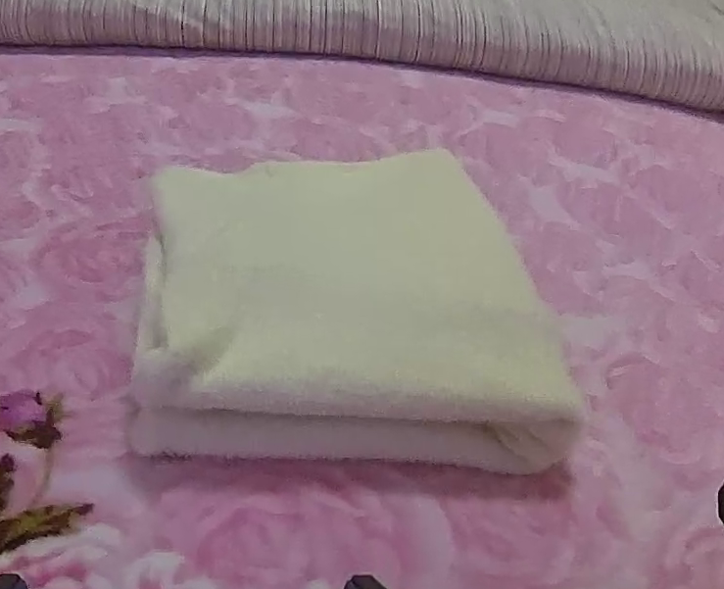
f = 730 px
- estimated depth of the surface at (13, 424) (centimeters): 33.2
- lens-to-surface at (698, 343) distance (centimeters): 49.7
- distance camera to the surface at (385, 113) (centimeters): 78.9
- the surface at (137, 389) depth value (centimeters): 30.7
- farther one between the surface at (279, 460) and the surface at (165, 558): surface at (279, 460)
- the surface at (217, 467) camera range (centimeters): 33.0
